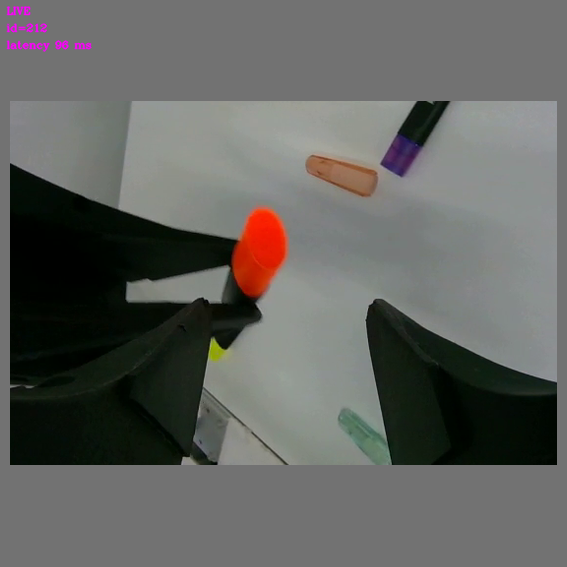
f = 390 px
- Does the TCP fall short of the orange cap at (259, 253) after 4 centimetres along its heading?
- Nope.
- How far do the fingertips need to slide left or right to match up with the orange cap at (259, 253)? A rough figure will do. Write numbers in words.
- One centimetre left.
